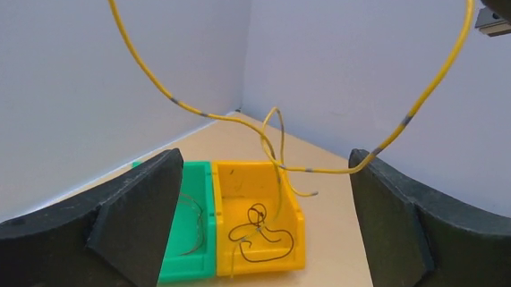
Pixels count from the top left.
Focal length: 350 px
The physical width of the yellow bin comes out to 4.7 inches.
